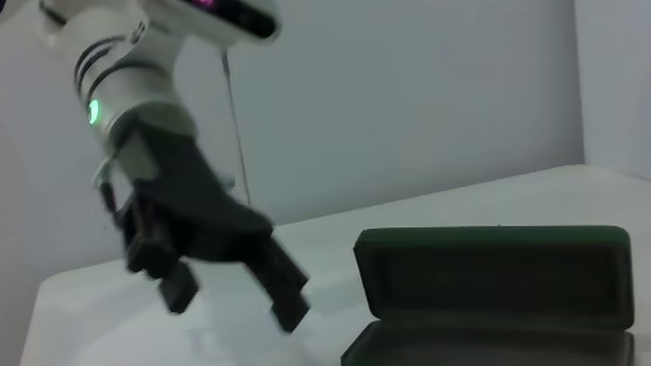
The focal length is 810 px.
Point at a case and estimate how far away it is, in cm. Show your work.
Location: (491, 312)
Edge pixels: (378, 317), (632, 317)
Span in the image = 632 - 378 = 254 px
Actual span ≈ 16.1 cm
Depth = focal length · actual span / span in the image = 810 · 16.1 / 254 = 51.3 cm
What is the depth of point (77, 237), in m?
0.85
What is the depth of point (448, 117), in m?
0.92
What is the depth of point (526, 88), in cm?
92.7
